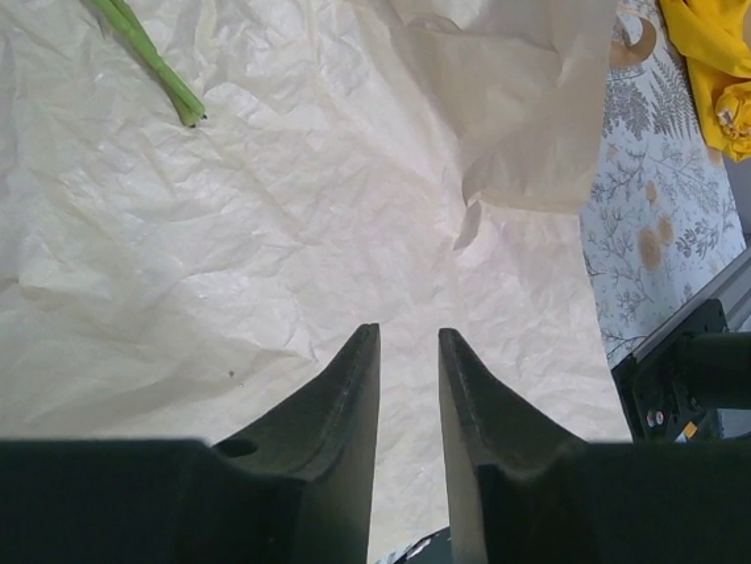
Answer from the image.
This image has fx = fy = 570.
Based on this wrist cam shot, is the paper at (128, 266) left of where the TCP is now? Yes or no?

Yes

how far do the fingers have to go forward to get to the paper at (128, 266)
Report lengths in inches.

2.1 in

